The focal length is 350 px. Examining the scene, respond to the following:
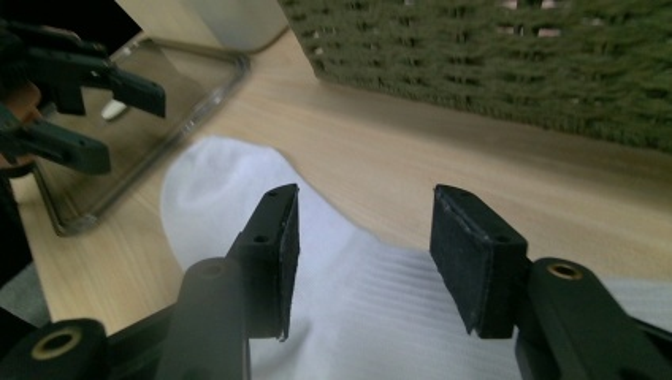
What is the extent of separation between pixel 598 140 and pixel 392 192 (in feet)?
0.287

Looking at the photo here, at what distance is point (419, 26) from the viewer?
0.508 feet

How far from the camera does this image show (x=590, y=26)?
11.1 cm

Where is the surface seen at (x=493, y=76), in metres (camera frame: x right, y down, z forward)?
(0.069, -0.049, 0.150)

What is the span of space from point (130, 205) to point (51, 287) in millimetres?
71

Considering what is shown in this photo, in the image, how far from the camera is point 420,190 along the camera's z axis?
0.527 ft

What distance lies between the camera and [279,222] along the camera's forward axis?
80mm

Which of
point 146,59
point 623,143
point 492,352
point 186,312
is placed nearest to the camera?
point 186,312

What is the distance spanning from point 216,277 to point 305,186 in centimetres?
12.5

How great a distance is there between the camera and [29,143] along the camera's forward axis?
7.28 inches

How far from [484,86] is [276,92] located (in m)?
0.155

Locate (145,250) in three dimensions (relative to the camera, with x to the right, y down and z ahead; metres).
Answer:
(-0.119, 0.039, 0.214)

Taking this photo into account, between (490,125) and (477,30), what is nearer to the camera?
(477,30)

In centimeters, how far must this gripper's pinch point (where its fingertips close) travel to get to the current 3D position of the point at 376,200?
5.6

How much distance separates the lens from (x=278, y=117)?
24.0cm

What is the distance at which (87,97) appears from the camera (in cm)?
42.7

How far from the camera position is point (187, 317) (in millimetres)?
56

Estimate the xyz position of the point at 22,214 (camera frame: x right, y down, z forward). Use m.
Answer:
(-0.281, 0.023, 0.307)

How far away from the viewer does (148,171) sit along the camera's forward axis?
264 mm

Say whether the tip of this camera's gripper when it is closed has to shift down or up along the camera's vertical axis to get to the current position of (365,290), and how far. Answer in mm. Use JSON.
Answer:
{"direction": "down", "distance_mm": 36}

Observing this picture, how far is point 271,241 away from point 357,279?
0.082 meters

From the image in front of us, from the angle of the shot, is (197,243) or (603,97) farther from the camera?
(197,243)

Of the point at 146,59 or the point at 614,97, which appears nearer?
the point at 614,97

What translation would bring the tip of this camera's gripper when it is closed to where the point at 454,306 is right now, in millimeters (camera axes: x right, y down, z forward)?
(35, 37, 14)

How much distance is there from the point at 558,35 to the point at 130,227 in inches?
10.21

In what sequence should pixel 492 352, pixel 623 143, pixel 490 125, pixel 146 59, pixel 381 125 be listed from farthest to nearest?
pixel 146 59 > pixel 381 125 > pixel 490 125 > pixel 623 143 > pixel 492 352

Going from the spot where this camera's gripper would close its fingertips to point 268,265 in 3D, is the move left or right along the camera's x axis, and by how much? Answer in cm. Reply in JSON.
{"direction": "left", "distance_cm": 2.3}
